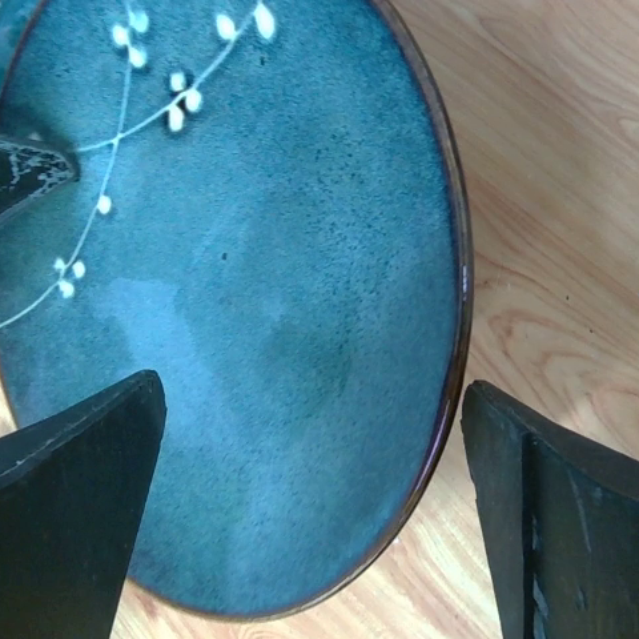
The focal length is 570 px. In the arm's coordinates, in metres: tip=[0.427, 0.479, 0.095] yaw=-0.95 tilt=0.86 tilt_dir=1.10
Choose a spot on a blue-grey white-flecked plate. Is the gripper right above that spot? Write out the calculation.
Blue-grey white-flecked plate: pixel (268, 306)
Where the gripper would land: (333, 374)
Offset right in the image ~ -0.026 m
Offset up in the image ~ 0.017 m
Image right, in the arm's axes = (cos(yaw), sin(yaw)) = (cos(-0.95), sin(-0.95)) = (0.582, -0.813)
Image up, in the arm's axes = (-sin(yaw), cos(yaw)) = (0.813, 0.582)
Move = offset right * image right + offset up * image up = -0.026 * (0.582, -0.813) + 0.017 * (0.813, 0.582) = (-0.001, 0.031) m
Target = tip + move = (0.427, 0.479) + (-0.001, 0.031) = (0.426, 0.510) m
Length of the move = sqrt((-0.001)**2 + 0.031**2) = 0.031 m
Lined up (within 0.02 m)? 0.031 >= 0.02, so no
